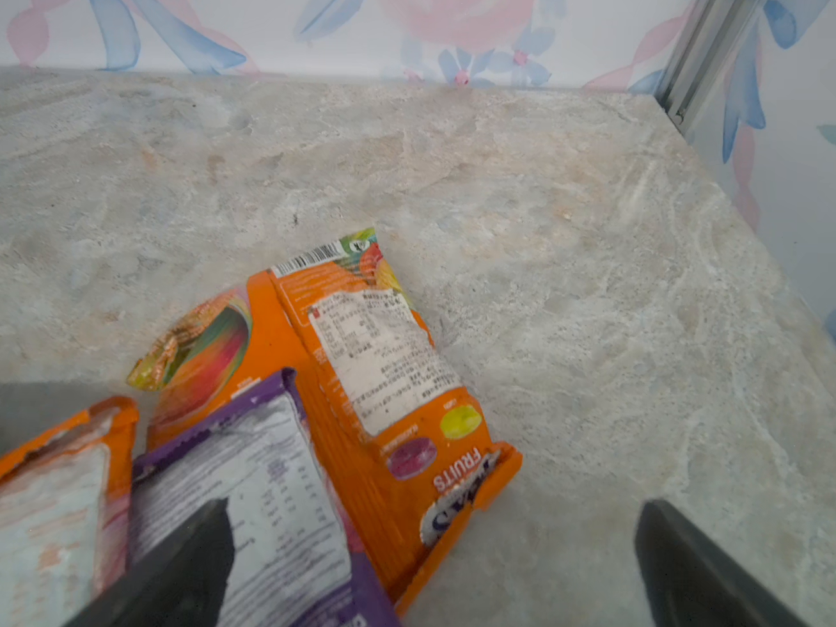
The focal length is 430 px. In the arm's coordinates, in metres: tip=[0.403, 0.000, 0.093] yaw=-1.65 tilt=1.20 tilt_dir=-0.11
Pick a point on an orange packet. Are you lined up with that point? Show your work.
Orange packet: at (374, 361)
Spot straight below the gripper: (416, 582)
Gap right in the image ≈ -0.020 m
Gap up in the image ≈ 0.068 m
Image right, in the arm's axes = (cos(yaw), sin(yaw)) = (cos(-1.65), sin(-1.65)) = (-0.079, -0.997)
Image up, in the arm's axes = (-sin(yaw), cos(yaw)) = (0.997, -0.079)
Move = gap right · image right + gap up · image up = -0.020 · (-0.079, -0.997) + 0.068 · (0.997, -0.079) = (0.069, 0.015) m
New position = tip + move = (0.403, 0.000) + (0.069, 0.015) = (0.472, 0.015) m
Length of the move = √(0.069² + 0.015²) = 0.071 m
Lined up (within 0.02 m)? 0.071 ≥ 0.02, so no
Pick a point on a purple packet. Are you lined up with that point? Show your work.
Purple packet: at (267, 494)
Spot straight below the gripper: (416, 582)
Gap right in the image ≈ -0.045 m
Gap up in the image ≈ 0.014 m
Image right, in the arm's axes = (cos(yaw), sin(yaw)) = (cos(-1.65), sin(-1.65)) = (-0.079, -0.997)
Image up, in the arm's axes = (-sin(yaw), cos(yaw)) = (0.997, -0.079)
Move = gap right · image right + gap up · image up = -0.045 · (-0.079, -0.997) + 0.014 · (0.997, -0.079) = (0.018, 0.044) m
New position = tip + move = (0.403, 0.000) + (0.018, 0.044) = (0.421, 0.044) m
Length of the move = √(0.018² + 0.044²) = 0.048 m
Lined up (within 0.02 m)? 0.048 ≥ 0.02, so no
